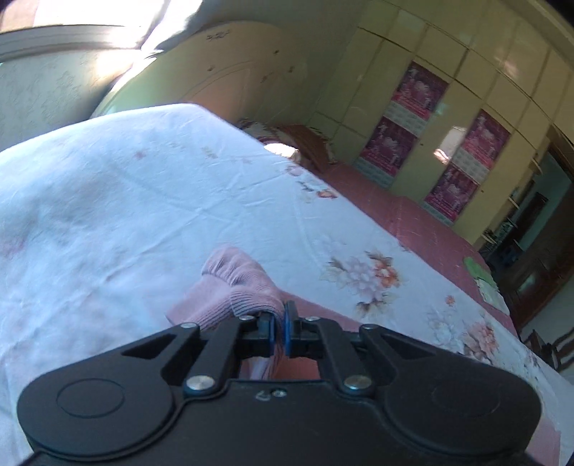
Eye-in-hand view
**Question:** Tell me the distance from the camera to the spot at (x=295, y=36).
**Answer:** 4.0 ft

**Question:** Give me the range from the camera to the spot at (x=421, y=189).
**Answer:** 7.4 ft

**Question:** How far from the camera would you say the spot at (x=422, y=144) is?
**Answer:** 6.9 ft

